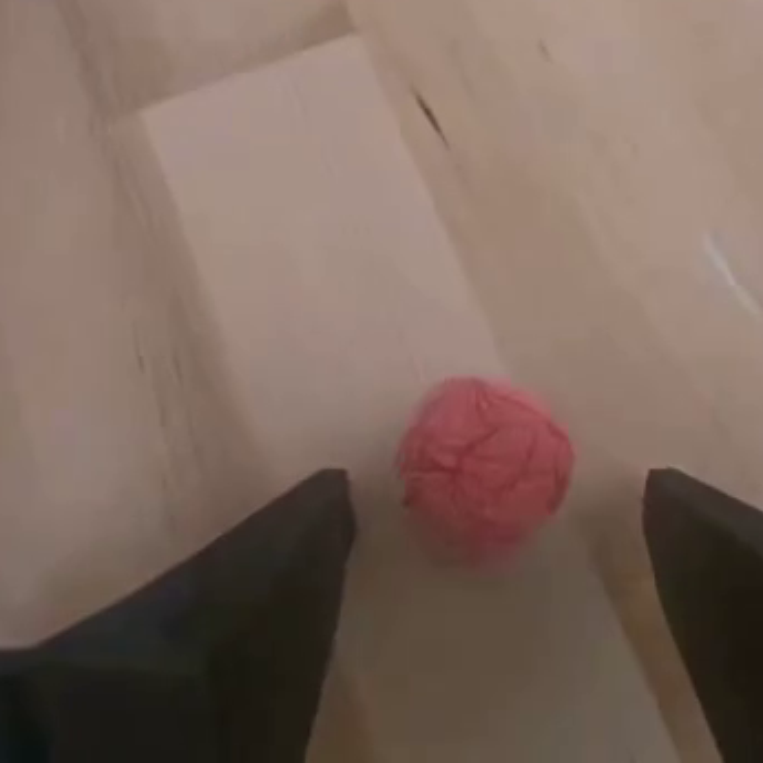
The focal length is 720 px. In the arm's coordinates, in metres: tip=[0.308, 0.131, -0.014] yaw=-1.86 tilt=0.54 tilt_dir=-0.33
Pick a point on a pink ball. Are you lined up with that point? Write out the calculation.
Pink ball: pixel (485, 445)
Going straight down, the gripper lands at: (507, 488)
Offset right in the image ~ -0.004 m
Offset up in the image ~ 0.006 m
Image right, in the arm's axes = (cos(yaw), sin(yaw)) = (cos(-1.86), sin(-1.86)) = (-0.285, -0.958)
Image up, in the arm's axes = (-sin(yaw), cos(yaw)) = (0.958, -0.285)
Move = offset right * image right + offset up * image up = -0.004 * (-0.285, -0.958) + 0.006 * (0.958, -0.285) = (0.007, 0.002) m
Target = tip + move = (0.308, 0.131) + (0.007, 0.002) = (0.315, 0.133) m
Distance to move = sqrt(0.007**2 + 0.002**2) = 0.007 m
Lined up (within 0.02 m)? 0.007 < 0.02, so yes
